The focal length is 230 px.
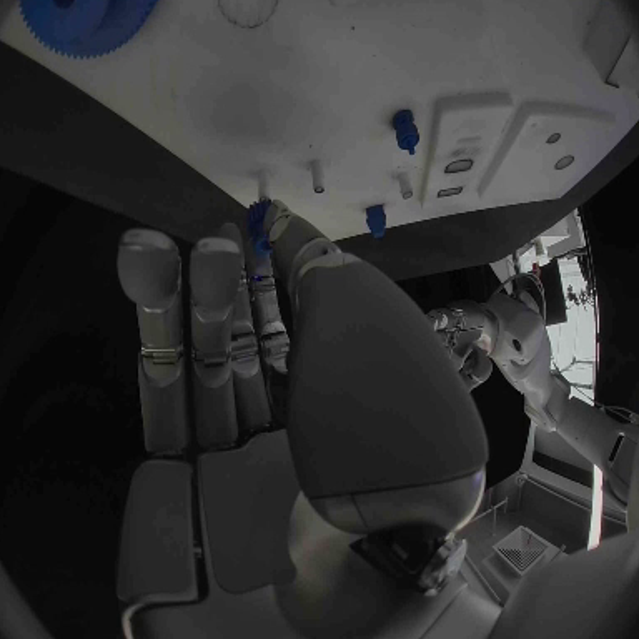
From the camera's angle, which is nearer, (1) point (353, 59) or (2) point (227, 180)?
(1) point (353, 59)

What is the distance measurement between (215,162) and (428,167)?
160mm

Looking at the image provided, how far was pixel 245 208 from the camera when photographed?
0.633 ft

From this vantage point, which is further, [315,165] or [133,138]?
[315,165]

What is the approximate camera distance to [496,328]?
0.973 ft

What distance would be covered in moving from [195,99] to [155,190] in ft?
0.29

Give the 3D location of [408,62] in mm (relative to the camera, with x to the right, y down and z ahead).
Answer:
(45, -98, 75)

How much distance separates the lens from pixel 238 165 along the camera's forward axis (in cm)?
13.5

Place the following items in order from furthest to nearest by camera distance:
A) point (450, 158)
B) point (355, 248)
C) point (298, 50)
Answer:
point (355, 248)
point (450, 158)
point (298, 50)

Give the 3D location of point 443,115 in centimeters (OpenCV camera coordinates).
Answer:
(7.5, -9.4, 9.9)

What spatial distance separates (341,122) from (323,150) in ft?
0.08

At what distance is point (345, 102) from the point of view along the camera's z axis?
100 mm

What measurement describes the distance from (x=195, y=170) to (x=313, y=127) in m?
0.09

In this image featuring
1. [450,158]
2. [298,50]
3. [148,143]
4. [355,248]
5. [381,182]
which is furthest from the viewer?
[355,248]

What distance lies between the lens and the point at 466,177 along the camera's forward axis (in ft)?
0.51

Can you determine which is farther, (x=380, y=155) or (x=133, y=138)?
(x=380, y=155)

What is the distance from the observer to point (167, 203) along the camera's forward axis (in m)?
0.16

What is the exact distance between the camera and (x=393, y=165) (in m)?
0.16

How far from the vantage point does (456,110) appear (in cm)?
9.4

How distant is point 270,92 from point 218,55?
0.03 meters

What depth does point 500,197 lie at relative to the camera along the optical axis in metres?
0.19

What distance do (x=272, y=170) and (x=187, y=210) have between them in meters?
0.09

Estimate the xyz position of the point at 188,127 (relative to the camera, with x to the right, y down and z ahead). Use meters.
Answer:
(-0.074, -0.086, 0.095)
